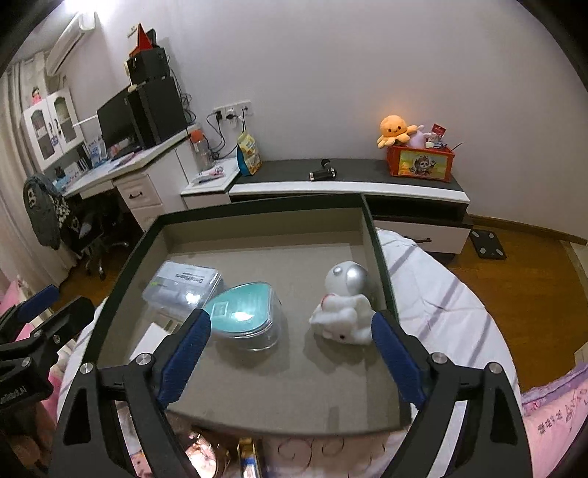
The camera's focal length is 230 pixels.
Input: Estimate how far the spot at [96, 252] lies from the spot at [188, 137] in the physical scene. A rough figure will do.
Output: 51 inches.
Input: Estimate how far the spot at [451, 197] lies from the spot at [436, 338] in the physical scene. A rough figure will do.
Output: 36 inches.
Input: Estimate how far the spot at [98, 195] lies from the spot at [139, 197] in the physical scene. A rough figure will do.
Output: 35 inches.
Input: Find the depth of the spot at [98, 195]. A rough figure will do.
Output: 52 inches.
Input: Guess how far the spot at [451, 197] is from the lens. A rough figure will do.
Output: 31 inches.
